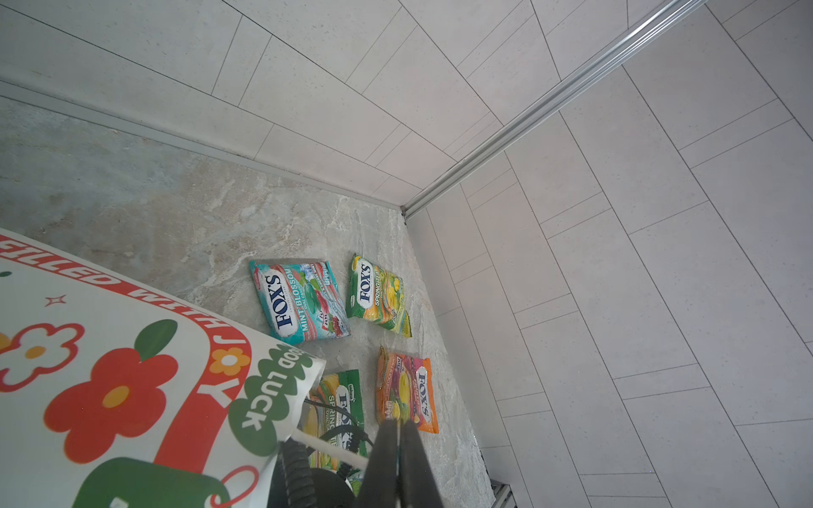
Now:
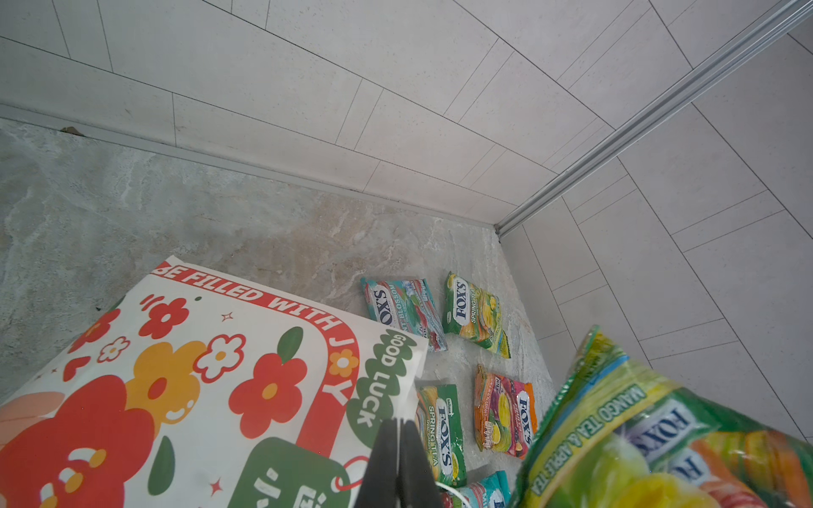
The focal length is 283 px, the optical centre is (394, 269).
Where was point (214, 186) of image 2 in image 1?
[5, 128]
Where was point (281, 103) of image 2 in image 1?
[120, 23]
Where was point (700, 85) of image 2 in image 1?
[564, 97]
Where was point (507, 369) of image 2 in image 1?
[408, 347]
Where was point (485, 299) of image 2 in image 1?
[389, 281]
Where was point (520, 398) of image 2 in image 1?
[419, 373]
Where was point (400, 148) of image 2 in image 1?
[297, 113]
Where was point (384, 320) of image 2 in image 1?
[277, 309]
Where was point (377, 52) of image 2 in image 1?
out of view
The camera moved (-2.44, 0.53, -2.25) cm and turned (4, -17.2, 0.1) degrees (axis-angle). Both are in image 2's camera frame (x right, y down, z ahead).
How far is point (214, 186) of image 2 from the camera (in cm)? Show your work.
Match in image 1: (5, 128)
Lens distortion: small
Corrected for the turn = (5, 128) rotated by (-4, 17.2, -0.1) degrees = (188, 185)
Parallax in x = 188 - 214 = -26 px
Pixels from centre = 188 - 394 = -206 px
Depth = (focal length * move right - pixels from centre * move ahead) / parallax = (283 * (-2.44) - (-206) * (-2.25)) / (-26) = (-690.52 - 463.5) / (-26) = -1154.02 / (-26) = 44.4 cm
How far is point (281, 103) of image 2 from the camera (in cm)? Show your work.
Match in image 1: (120, 23)
Lens distortion: small, but non-square pixels can throw off triangulation
Depth: about 44.1 cm
